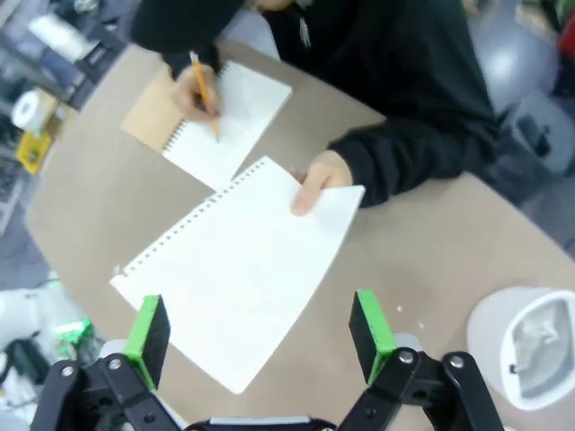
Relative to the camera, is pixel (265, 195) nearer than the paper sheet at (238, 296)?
No
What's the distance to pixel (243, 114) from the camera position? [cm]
Approx. 51.8cm
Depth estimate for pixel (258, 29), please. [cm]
Approx. 157.9cm
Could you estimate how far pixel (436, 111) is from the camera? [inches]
Approx. 15.4in
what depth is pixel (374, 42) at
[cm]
Approx. 39.2cm
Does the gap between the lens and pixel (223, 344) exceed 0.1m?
Yes
